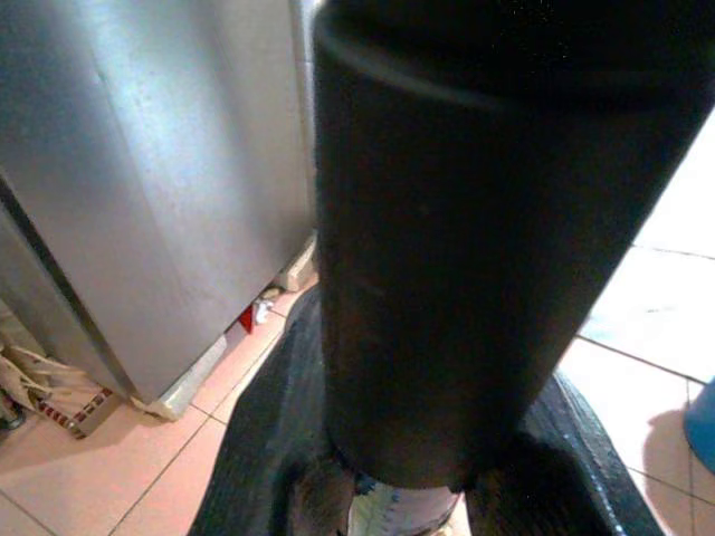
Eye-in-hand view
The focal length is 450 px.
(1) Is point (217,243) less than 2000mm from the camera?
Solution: Yes.
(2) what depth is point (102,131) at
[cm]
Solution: ~58.9cm.
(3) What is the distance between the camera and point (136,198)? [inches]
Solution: ~26.4in.
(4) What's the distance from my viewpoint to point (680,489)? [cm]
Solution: ~81.9cm.
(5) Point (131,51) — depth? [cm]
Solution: ~58.9cm.
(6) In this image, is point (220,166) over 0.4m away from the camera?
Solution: Yes.
